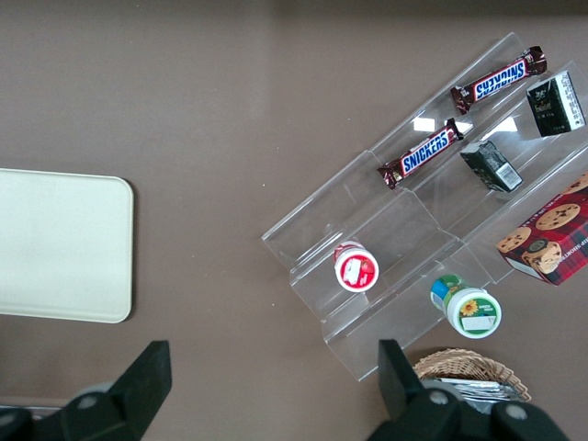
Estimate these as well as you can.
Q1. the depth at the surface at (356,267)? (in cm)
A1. Maybe 40.7 cm.

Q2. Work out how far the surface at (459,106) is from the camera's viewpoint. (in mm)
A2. 545 mm or so.

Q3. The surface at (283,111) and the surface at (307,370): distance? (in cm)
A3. I get 44.8 cm.

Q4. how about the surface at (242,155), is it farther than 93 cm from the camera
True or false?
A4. false

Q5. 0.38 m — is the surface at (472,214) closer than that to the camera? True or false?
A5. false

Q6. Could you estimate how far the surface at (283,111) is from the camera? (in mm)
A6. The camera is 591 mm from the surface at (283,111).

